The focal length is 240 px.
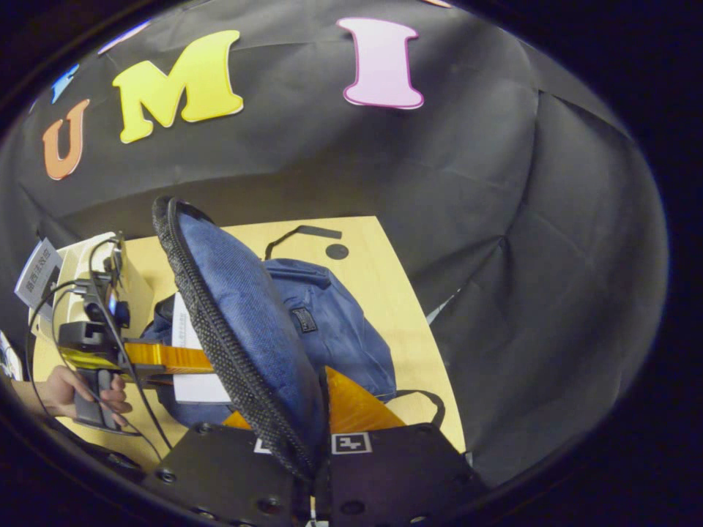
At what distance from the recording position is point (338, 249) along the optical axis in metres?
0.607

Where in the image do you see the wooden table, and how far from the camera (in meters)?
[393,293], 0.521 meters

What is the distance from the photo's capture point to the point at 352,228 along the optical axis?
679 millimetres

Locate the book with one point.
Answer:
(190, 344)

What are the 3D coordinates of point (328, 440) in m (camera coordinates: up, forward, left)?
(-0.067, 0.060, 0.005)

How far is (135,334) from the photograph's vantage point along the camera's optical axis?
1.075 feet

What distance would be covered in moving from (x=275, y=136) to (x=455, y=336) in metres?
0.941

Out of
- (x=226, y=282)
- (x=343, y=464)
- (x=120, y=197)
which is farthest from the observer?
(x=120, y=197)

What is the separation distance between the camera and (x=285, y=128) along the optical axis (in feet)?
1.483

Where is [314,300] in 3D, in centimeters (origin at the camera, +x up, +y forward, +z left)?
(-7.5, 43.1, 6.6)

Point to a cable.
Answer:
(54, 324)

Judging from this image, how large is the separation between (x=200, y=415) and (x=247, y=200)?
22.57 inches

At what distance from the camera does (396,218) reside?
27.84 inches

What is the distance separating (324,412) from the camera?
0.262 ft

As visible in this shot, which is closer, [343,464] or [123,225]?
[343,464]

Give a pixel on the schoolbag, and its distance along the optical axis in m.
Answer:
[337, 330], 0.390 m

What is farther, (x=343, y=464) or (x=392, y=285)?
(x=392, y=285)

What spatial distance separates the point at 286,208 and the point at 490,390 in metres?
0.943

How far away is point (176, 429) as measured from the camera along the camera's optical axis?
0.788ft

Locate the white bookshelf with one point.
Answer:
(92, 266)

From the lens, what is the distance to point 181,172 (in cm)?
46.0

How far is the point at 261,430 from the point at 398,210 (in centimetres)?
69.6
